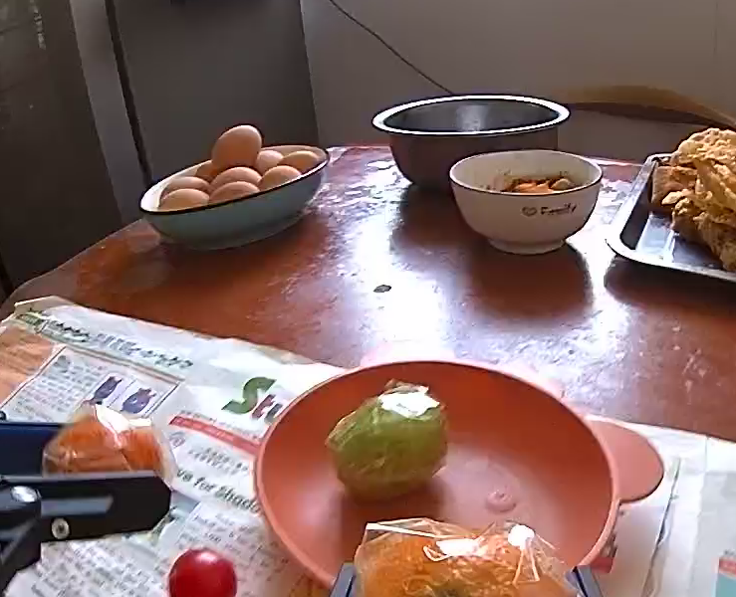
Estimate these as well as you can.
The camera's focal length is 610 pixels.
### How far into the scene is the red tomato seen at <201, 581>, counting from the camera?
Maybe 20.8 cm.

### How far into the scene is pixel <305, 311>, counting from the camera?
Maybe 41.8 cm.

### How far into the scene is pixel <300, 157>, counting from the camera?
Maybe 58.3 cm.

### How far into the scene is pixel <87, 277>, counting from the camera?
Maybe 56.2 cm.

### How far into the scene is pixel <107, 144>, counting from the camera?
Maybe 87.8 cm.

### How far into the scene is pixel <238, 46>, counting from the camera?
Maybe 111.1 cm.

